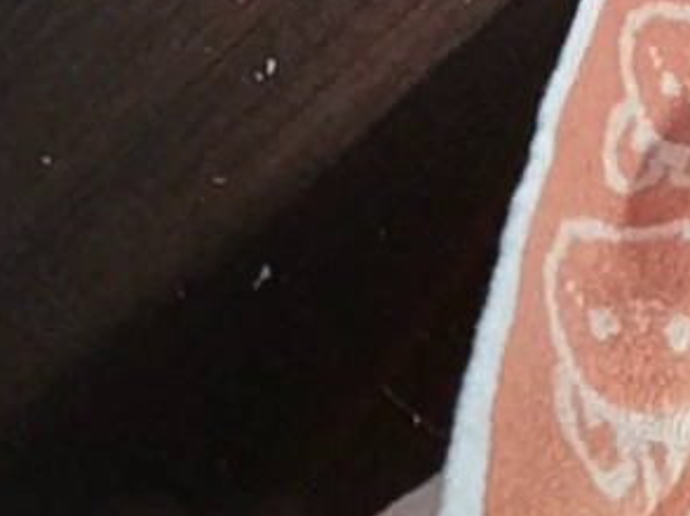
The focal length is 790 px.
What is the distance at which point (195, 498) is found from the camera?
0.526 feet

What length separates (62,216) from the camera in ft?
0.55

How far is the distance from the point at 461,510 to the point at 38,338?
106mm

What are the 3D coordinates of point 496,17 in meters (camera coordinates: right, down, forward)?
(0.037, -0.057, 0.182)

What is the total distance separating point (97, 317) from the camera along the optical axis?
16.4 centimetres

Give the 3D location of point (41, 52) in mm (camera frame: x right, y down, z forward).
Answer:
(-70, -49, 172)

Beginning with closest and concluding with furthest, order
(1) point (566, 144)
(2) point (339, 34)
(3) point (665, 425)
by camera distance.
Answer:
(3) point (665, 425) → (1) point (566, 144) → (2) point (339, 34)

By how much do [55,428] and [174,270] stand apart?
4.3cm

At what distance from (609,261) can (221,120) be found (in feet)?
0.29

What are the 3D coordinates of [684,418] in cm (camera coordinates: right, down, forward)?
(6.1, 2.7, 13.0)

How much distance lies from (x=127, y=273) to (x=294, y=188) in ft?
0.13

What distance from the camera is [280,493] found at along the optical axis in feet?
0.53

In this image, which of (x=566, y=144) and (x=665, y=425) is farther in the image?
(x=566, y=144)

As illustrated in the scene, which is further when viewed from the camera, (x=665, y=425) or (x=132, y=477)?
(x=132, y=477)

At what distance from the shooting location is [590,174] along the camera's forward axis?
0.15m

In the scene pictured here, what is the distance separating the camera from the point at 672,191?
154 mm

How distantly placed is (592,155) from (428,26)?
0.05 m

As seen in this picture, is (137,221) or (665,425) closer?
(665,425)

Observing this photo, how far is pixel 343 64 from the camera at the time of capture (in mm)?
177

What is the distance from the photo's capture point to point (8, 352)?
6.37 inches

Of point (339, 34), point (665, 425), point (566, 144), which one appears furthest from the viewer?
point (339, 34)

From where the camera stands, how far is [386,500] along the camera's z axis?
0.536 ft

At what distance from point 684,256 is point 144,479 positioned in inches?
4.70
